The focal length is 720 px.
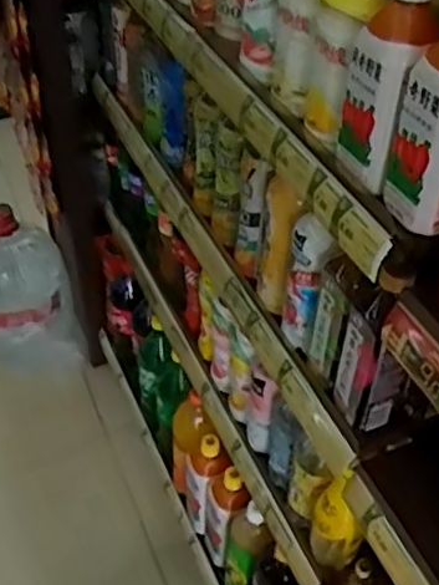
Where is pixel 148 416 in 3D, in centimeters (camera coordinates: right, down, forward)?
(-14.9, 25.9, 154.0)

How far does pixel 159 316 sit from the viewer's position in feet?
4.409

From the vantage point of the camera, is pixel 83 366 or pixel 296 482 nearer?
pixel 296 482

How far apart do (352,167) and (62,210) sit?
3.614ft

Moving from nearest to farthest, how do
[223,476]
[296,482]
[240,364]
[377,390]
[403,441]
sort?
[377,390] < [403,441] < [296,482] < [240,364] < [223,476]

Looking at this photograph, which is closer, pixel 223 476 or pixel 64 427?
pixel 223 476

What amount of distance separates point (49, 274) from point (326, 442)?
1025mm

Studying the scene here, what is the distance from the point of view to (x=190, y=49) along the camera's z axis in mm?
804

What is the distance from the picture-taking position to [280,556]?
3.439 ft

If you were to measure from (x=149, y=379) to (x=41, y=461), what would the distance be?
1.481ft

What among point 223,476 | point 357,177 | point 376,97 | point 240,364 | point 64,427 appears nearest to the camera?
point 376,97

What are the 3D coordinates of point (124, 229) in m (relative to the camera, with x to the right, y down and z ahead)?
(-0.190, -0.127, 1.449)

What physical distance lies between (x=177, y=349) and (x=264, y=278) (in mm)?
451

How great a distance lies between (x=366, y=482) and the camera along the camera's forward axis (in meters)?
0.750

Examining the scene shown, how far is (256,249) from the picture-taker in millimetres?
871

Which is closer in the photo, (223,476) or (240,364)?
(240,364)

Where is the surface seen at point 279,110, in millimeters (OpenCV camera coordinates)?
(57, -173, 674)

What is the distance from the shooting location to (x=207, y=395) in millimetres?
1194

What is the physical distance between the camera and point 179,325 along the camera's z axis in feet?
4.115

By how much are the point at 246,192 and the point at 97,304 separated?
946mm

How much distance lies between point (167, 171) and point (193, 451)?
50.9 cm

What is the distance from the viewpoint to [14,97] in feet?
4.338

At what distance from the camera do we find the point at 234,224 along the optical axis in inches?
35.99
